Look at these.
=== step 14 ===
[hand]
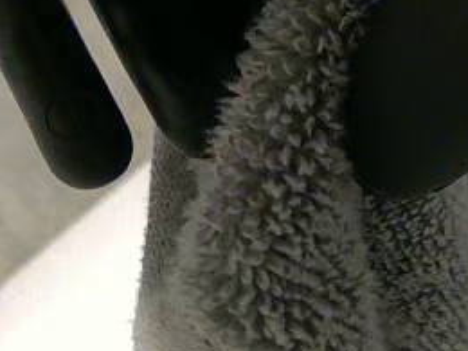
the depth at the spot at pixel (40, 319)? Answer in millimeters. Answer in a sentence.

The range from the camera to the spot at pixel (40, 319) is 637 millimetres.

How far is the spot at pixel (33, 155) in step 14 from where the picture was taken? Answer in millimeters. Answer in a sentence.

The spot at pixel (33, 155) in step 14 lies at roughly 766 millimetres from the camera.

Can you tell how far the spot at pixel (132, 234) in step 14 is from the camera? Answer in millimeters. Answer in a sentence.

The range from the camera to the spot at pixel (132, 234) in step 14 is 642 millimetres.

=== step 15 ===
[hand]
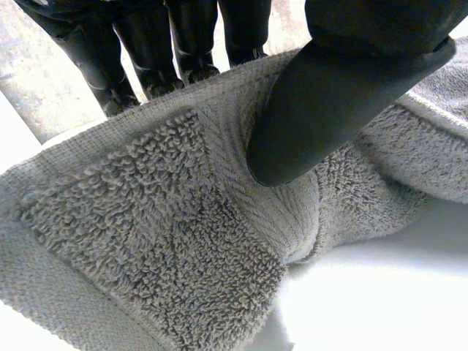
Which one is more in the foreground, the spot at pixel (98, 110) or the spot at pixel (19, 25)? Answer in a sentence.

Depth-wise, of the spot at pixel (98, 110) and the spot at pixel (19, 25), the nearer is the spot at pixel (19, 25).

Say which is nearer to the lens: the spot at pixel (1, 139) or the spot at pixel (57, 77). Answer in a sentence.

Between the spot at pixel (1, 139) and the spot at pixel (57, 77), the one that comes first in depth is the spot at pixel (1, 139).

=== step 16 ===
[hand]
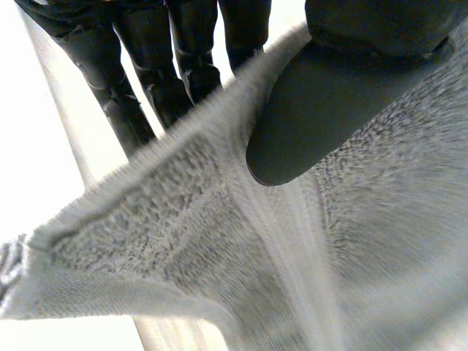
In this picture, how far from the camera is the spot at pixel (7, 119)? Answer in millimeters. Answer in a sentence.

The range from the camera to the spot at pixel (7, 119) is 636 millimetres.

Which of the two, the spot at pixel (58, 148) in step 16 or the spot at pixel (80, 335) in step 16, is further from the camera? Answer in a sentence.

Between the spot at pixel (58, 148) in step 16 and the spot at pixel (80, 335) in step 16, the more distant from the lens is the spot at pixel (58, 148) in step 16.

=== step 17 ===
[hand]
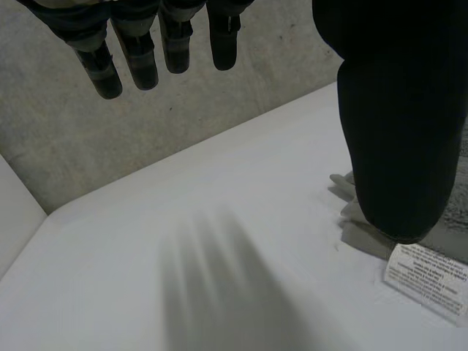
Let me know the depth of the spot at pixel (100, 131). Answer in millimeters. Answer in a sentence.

From the look of it, the spot at pixel (100, 131) is 640 millimetres from the camera.

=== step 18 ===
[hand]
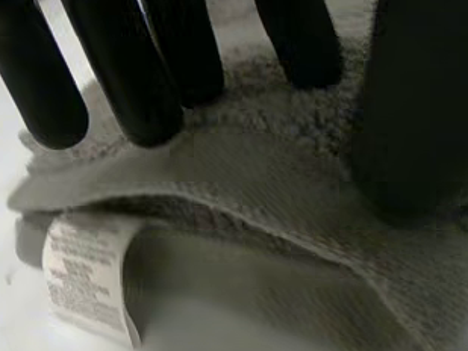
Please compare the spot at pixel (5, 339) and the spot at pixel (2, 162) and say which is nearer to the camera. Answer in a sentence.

From the camera's viewpoint, the closer of the spot at pixel (5, 339) and the spot at pixel (2, 162) is the spot at pixel (5, 339).

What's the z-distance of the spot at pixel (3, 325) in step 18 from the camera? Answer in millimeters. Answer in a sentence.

From where the picture was taken, the spot at pixel (3, 325) in step 18 is about 212 millimetres away.

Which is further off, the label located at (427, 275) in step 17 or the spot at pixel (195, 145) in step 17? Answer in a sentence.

Between the spot at pixel (195, 145) in step 17 and the label located at (427, 275) in step 17, the one that lies farther from the camera is the spot at pixel (195, 145) in step 17.

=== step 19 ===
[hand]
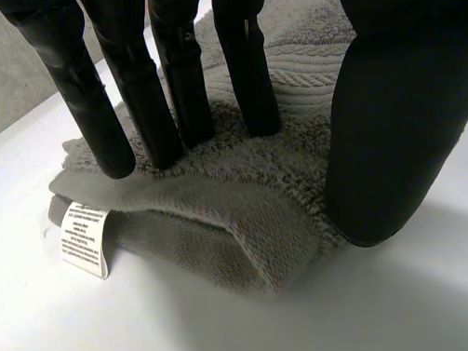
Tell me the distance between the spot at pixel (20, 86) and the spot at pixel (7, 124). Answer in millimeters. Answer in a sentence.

The segment joining the spot at pixel (20, 86) and the spot at pixel (7, 124) has a length of 73 millimetres.

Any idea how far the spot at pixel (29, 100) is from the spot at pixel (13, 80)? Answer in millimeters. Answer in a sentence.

Measured in 3D, the distance from the spot at pixel (29, 100) to the spot at pixel (13, 80) is 40 millimetres.

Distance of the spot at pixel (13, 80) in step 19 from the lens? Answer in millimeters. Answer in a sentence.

The z-distance from the camera to the spot at pixel (13, 80) in step 19 is 638 millimetres.

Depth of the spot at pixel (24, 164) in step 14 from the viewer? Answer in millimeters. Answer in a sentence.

The depth of the spot at pixel (24, 164) in step 14 is 767 millimetres.

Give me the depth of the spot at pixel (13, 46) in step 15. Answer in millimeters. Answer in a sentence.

The distance between the camera and the spot at pixel (13, 46) in step 15 comes out to 535 millimetres.

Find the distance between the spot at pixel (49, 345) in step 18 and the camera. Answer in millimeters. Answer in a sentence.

From the look of it, the spot at pixel (49, 345) in step 18 is 189 millimetres from the camera.

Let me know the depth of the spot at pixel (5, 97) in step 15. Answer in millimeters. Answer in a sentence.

From the look of it, the spot at pixel (5, 97) in step 15 is 568 millimetres from the camera.

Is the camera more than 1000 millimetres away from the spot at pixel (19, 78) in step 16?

no

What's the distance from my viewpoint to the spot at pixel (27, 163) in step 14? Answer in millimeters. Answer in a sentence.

The range from the camera to the spot at pixel (27, 163) in step 14 is 767 millimetres.

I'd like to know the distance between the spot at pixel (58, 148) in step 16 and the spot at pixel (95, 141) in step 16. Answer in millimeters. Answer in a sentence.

distance from the spot at pixel (58, 148) in step 16 to the spot at pixel (95, 141) in step 16 is roughly 84 millimetres

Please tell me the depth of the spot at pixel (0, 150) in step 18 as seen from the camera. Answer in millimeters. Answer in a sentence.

The distance between the camera and the spot at pixel (0, 150) in step 18 comes out to 359 millimetres.

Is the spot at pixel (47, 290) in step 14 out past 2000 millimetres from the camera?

no

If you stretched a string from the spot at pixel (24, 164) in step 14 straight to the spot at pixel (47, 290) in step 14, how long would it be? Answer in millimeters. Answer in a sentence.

In the real scene, the spot at pixel (24, 164) in step 14 and the spot at pixel (47, 290) in step 14 are separated by 154 millimetres, point to point.

